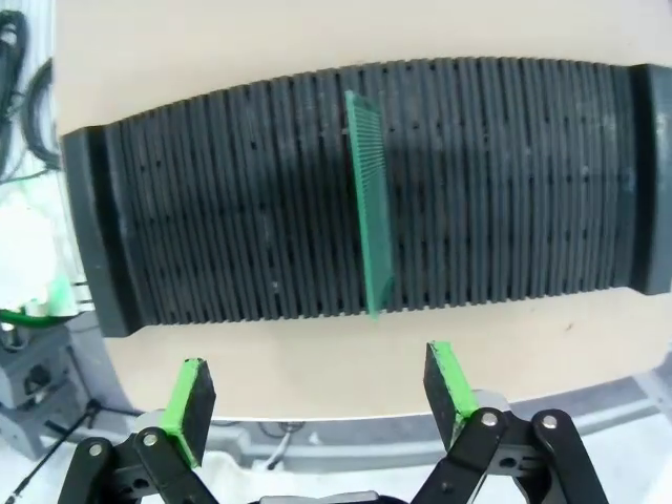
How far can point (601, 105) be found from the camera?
21.8 centimetres

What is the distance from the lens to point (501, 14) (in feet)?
0.74

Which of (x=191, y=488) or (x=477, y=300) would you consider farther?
(x=477, y=300)

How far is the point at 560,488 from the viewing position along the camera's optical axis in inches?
2.71

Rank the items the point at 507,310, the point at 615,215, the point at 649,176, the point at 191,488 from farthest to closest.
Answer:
1. the point at 507,310
2. the point at 615,215
3. the point at 649,176
4. the point at 191,488

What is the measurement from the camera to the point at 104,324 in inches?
11.31

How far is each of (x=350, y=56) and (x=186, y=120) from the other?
0.13 m

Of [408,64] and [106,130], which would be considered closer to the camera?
[408,64]

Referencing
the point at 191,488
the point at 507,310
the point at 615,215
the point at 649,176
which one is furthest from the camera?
the point at 507,310

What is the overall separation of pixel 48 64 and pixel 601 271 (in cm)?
73.4

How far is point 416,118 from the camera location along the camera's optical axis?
0.24 metres

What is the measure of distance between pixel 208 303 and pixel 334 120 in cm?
17.4

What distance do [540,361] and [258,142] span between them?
303 millimetres

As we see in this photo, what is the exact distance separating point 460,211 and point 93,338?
183.8cm

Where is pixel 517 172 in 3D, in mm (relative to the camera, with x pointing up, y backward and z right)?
(61, -242, 126)

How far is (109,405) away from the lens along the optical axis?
1.62 m

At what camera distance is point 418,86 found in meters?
0.23

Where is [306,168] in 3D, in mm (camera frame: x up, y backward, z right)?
(64, -259, -22)

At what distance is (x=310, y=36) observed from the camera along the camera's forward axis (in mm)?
249

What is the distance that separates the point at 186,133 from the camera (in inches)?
10.18

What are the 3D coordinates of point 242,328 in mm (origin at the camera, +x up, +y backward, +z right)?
(-59, -319, -83)

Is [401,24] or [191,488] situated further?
[401,24]

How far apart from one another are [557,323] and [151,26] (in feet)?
1.44
